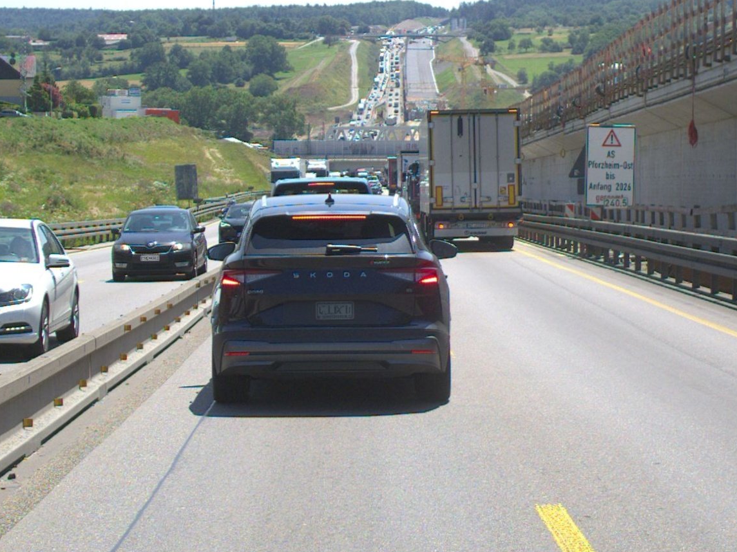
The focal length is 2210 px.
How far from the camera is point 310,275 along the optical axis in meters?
15.7

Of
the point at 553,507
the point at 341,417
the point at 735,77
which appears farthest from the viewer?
the point at 735,77

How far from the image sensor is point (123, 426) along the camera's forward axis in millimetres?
15245

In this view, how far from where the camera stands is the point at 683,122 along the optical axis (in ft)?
215

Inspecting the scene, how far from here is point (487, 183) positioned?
202 feet

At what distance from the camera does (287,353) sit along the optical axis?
619 inches

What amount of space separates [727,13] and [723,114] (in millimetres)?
7098

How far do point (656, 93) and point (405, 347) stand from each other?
2006 inches

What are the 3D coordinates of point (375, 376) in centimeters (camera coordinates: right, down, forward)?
(5, 72, 1588)

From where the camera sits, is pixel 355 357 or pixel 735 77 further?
pixel 735 77

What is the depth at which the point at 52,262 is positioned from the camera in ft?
77.6

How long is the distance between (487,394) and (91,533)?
7.69 metres

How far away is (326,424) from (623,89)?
59020 millimetres

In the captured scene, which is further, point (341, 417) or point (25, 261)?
point (25, 261)

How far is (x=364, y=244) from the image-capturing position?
1590 centimetres

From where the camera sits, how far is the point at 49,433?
45.2 feet

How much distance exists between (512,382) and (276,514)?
796 cm

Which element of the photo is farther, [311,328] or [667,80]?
[667,80]

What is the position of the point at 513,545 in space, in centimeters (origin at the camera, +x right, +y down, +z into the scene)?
(64, 119, 984)

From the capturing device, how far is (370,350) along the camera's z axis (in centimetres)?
1565

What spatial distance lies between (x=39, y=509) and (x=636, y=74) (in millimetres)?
60802

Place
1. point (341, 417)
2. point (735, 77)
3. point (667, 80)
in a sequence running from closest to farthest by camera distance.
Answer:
point (341, 417), point (735, 77), point (667, 80)

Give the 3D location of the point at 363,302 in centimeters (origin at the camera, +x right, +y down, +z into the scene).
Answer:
(-4, 19, 1572)
